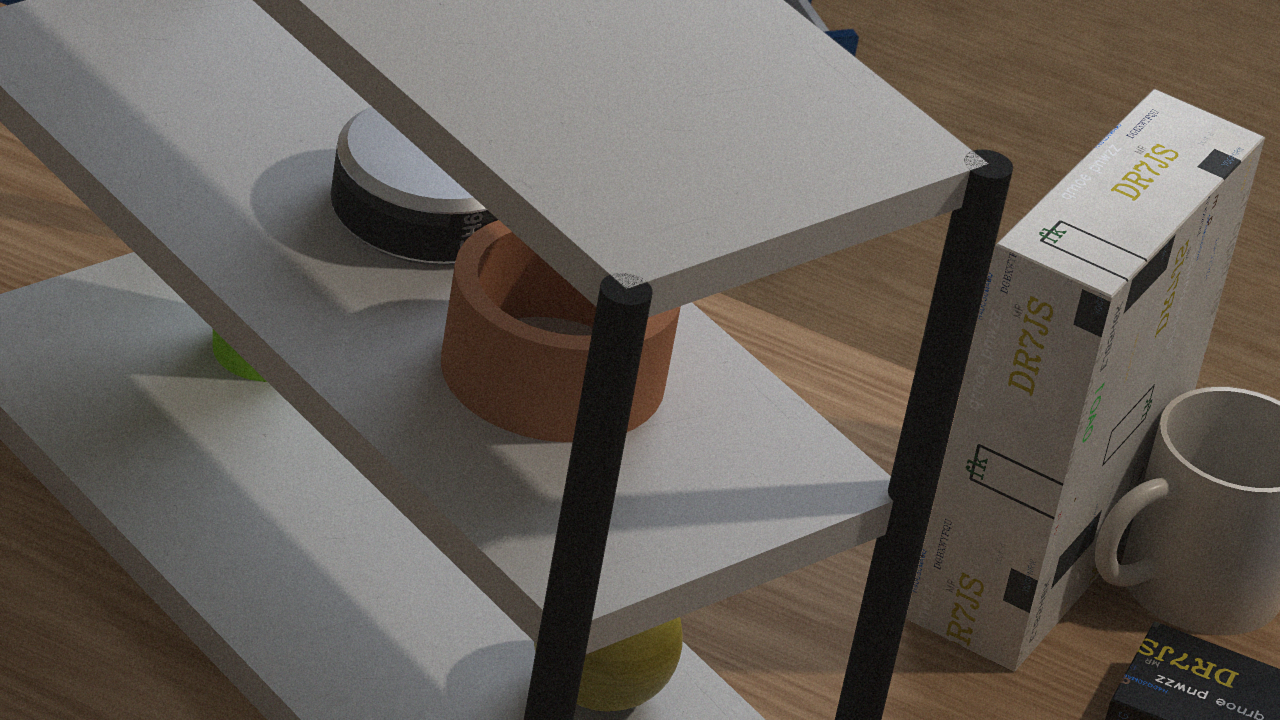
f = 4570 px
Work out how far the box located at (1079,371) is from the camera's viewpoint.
6.5 feet
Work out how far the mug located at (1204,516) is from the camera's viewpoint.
6.9 feet
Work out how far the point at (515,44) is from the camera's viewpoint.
5.9 feet
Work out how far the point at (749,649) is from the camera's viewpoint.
6.8 feet
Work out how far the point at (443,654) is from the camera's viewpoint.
6.6 feet
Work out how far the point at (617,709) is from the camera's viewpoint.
6.5 feet
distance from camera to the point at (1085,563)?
7.0 feet
